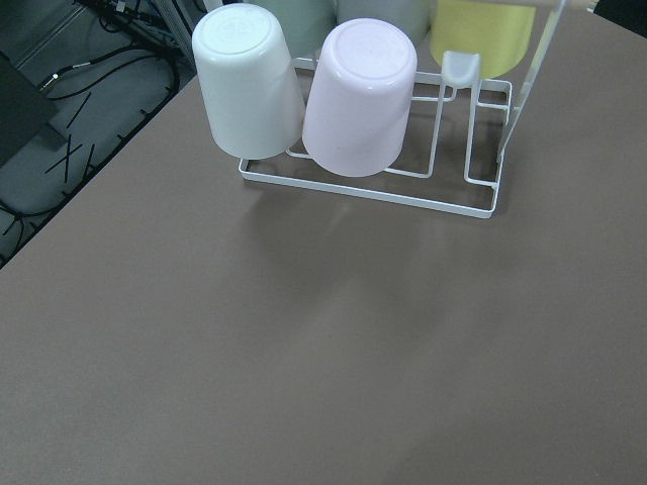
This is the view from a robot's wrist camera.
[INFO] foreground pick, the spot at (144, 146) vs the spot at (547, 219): the spot at (547, 219)
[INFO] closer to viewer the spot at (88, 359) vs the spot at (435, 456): the spot at (435, 456)
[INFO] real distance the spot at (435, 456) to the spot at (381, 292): 129 mm
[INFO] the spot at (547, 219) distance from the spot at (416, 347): 154 mm
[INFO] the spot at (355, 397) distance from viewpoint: 366 mm
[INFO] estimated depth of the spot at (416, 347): 373 mm
